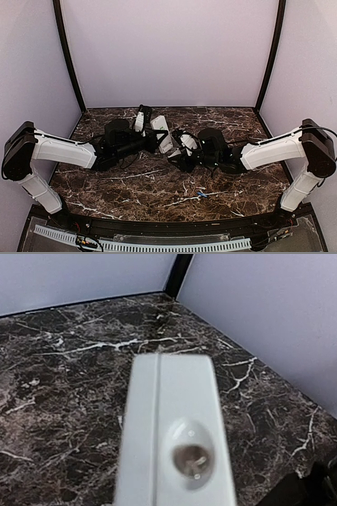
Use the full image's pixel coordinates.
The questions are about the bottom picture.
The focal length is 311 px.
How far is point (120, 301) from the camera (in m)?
0.673
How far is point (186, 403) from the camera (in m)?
0.056
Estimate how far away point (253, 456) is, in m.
0.417
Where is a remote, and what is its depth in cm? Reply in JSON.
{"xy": [173, 484], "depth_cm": 4.5}
